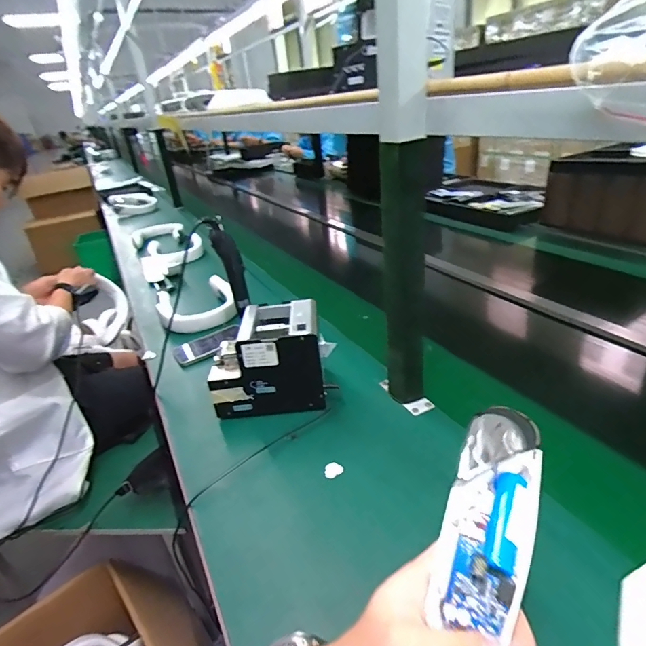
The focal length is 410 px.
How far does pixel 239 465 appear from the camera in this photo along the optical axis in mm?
578

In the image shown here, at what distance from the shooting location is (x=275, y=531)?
55.4 centimetres

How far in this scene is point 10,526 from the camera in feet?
2.717

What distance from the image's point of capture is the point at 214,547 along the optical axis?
532 millimetres

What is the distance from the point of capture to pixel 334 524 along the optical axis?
56.3 cm

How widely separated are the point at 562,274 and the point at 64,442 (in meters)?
1.463

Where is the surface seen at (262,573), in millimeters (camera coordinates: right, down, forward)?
(-78, 320, 530)

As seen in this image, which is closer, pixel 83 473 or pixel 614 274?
pixel 83 473

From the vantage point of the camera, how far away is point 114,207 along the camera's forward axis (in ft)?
7.012

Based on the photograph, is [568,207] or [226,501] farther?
[568,207]

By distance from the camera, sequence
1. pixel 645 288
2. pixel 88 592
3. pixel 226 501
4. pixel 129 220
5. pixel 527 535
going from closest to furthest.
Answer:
pixel 527 535 < pixel 226 501 < pixel 88 592 < pixel 645 288 < pixel 129 220

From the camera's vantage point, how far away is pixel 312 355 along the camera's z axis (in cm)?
64.1

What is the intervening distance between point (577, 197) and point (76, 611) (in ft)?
5.706

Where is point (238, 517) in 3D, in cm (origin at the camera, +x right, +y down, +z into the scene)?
(-11.3, 25.9, 55.4)

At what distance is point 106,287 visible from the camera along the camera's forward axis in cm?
115.7

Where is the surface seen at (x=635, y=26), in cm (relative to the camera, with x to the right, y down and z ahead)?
(21.3, -20.2, 28.2)

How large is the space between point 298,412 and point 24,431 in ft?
2.021

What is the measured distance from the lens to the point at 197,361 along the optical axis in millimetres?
845

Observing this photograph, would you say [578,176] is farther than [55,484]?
Yes

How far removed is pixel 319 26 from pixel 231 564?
2788 mm

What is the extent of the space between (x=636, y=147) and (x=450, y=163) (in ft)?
4.104

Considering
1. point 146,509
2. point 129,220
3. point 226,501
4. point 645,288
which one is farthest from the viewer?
point 129,220

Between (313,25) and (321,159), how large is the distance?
730 mm
